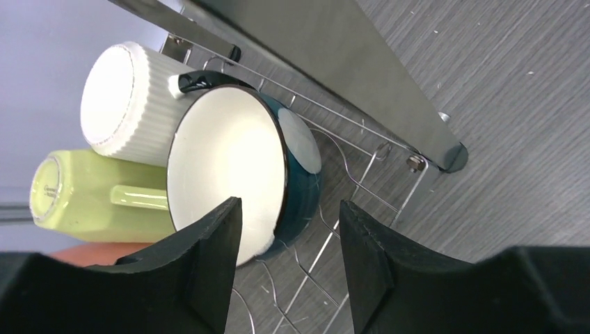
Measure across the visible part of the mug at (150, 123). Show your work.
Physical size ≈ 7.9 cm
Endpoints: (137, 161), (173, 59)
Apparent size = √((173 − 137)² + (161 − 59)²) = 108 px
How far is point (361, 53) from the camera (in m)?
0.074
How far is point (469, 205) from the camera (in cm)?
20.0
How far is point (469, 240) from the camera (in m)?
0.198
